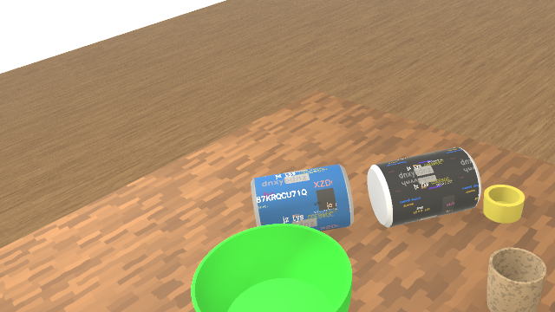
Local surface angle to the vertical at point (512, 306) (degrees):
2
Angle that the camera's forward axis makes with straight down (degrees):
60
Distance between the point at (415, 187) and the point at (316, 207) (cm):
11
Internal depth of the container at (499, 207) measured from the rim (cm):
2
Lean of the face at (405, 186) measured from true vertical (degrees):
44
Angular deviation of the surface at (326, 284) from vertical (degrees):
28
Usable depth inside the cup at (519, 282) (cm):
5
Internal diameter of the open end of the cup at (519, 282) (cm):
4
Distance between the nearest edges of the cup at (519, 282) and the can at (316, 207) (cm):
15
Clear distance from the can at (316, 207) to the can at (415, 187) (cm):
3
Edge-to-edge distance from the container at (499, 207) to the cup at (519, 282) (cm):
10
